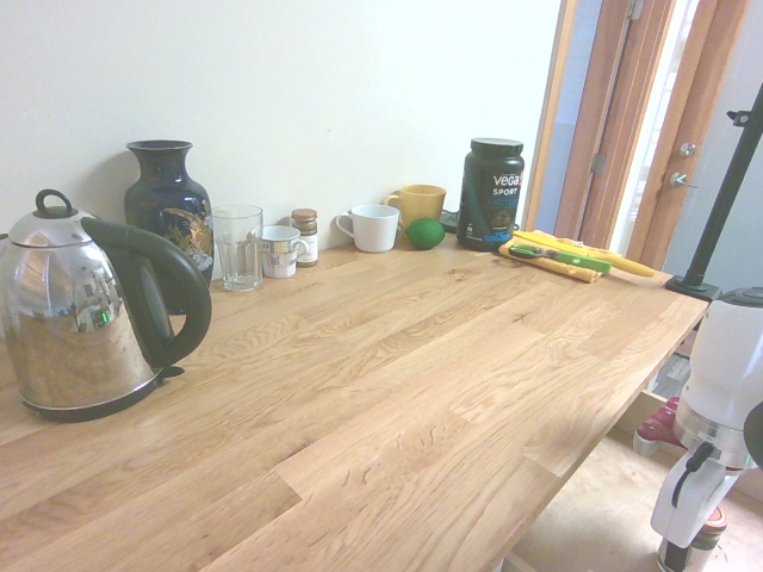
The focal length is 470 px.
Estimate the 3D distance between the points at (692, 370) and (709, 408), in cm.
4.0
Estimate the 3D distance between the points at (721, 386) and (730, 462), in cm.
8.4
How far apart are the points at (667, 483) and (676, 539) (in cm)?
5.5
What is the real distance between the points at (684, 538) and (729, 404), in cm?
13.9
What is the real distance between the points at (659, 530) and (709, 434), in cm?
11.1
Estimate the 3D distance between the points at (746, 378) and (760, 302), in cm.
7.2
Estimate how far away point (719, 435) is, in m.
0.465
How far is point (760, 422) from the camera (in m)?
0.380
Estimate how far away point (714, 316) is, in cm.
45.7
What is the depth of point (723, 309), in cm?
45.1
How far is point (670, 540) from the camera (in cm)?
47.0
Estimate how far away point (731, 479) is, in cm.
52.3
